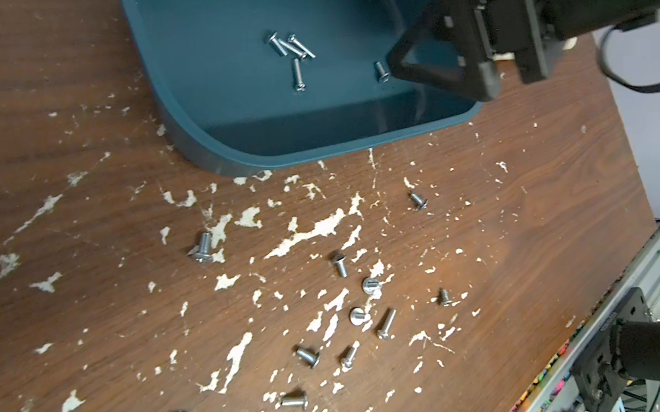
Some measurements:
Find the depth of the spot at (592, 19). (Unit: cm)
That's 17.7 centimetres.
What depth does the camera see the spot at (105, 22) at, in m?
Close to 0.232 metres.
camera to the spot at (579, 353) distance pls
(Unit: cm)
Around 38.9 centimetres.
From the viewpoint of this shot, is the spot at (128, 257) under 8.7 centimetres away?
no
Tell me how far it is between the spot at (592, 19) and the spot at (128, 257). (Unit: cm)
27.0 centimetres or so.
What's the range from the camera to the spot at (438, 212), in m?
Depth: 0.327 metres.
